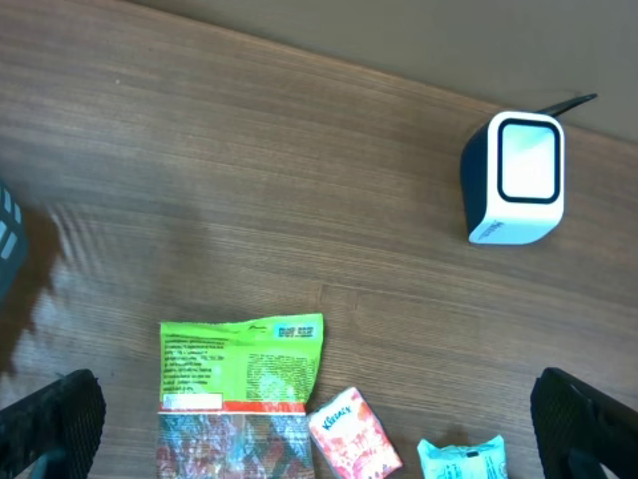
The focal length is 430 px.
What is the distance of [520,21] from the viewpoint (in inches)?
17.36

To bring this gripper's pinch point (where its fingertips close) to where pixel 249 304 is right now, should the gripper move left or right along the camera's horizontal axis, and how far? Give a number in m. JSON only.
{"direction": "left", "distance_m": 0.065}

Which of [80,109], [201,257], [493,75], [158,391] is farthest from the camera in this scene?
[493,75]

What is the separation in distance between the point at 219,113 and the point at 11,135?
8.07 inches

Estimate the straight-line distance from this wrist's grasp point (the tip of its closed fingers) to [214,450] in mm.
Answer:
288

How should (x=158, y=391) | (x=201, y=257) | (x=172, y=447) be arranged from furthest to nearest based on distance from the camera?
(x=201, y=257)
(x=158, y=391)
(x=172, y=447)

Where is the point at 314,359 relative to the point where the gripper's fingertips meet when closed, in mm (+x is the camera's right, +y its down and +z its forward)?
(-3, 73, 288)

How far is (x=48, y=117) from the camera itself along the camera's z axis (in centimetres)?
43.4

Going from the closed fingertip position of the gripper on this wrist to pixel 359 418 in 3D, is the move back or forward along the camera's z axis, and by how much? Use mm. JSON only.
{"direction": "forward", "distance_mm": 265}

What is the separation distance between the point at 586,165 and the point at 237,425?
0.52 metres

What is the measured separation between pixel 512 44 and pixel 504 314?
0.29 m

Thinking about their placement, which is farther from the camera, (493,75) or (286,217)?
(493,75)

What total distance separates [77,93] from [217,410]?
35.3cm

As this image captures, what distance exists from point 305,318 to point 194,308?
10.3 centimetres

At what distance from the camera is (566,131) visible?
0.56 meters

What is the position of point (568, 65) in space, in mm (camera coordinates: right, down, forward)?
(280, -195, 482)

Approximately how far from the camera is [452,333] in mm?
437

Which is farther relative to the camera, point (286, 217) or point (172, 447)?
point (286, 217)

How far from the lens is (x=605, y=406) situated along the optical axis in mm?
72

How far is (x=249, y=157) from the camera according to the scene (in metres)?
0.46

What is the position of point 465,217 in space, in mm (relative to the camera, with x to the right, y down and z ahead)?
(164, -25, 484)

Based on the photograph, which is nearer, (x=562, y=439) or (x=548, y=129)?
(x=562, y=439)

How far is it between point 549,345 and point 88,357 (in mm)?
449

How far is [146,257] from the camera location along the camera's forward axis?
405 millimetres

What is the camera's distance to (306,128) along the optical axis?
487 millimetres

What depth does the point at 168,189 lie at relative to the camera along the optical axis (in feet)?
1.42

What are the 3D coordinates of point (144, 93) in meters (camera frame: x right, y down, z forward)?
(-0.189, -0.157, 0.464)
